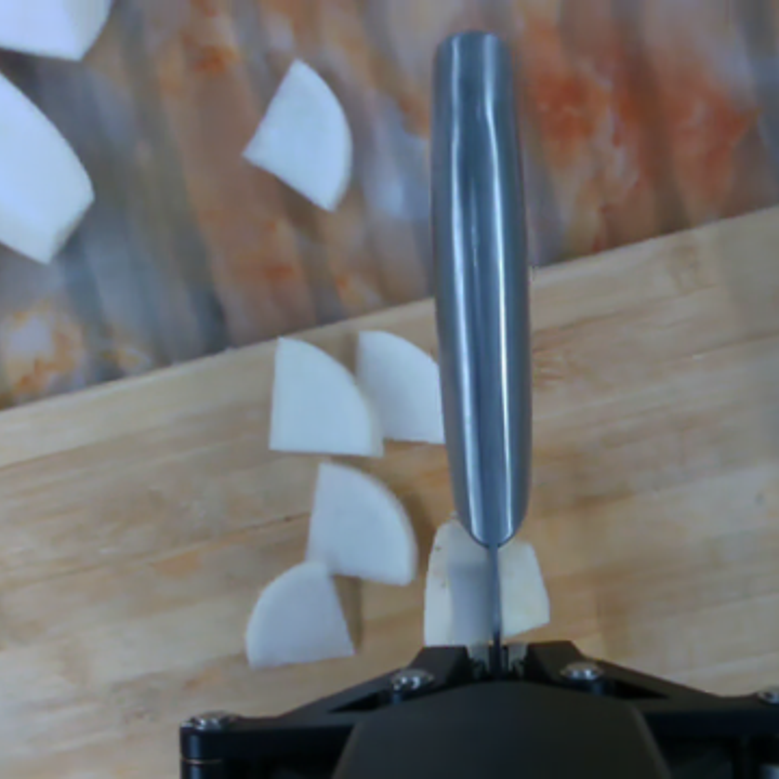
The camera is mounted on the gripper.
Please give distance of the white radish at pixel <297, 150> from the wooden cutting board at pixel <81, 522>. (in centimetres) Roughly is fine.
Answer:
~14 centimetres
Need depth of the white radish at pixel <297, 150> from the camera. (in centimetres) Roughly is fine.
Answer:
~33 centimetres
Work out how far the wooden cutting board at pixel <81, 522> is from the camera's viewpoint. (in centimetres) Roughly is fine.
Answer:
~33 centimetres
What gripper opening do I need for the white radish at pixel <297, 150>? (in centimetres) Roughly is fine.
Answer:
~3 centimetres
